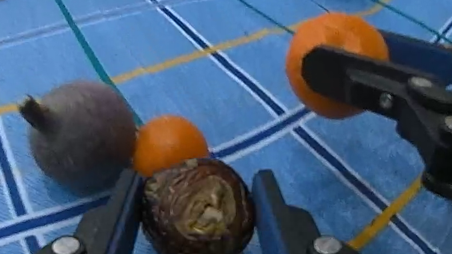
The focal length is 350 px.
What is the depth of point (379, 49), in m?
0.132
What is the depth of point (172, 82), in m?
0.219
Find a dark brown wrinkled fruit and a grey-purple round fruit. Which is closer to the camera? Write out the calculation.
Dark brown wrinkled fruit: pixel (199, 218), depth: about 9.9 cm
Grey-purple round fruit: pixel (82, 138), depth: about 13.4 cm
Depths: 9.9 < 13.4
Closer: dark brown wrinkled fruit
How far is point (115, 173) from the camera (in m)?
0.147
